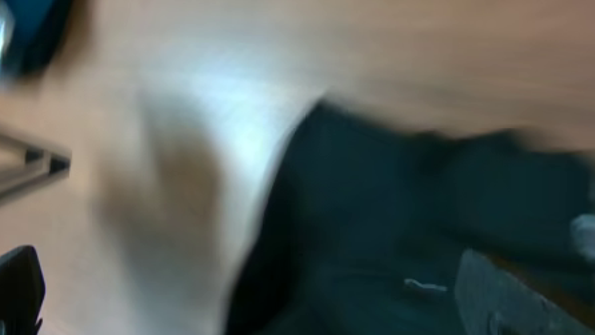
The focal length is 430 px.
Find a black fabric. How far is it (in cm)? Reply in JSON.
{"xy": [388, 199], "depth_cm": 29.8}
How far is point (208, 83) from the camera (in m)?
0.40
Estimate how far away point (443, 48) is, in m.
0.30
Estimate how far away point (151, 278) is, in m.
0.39
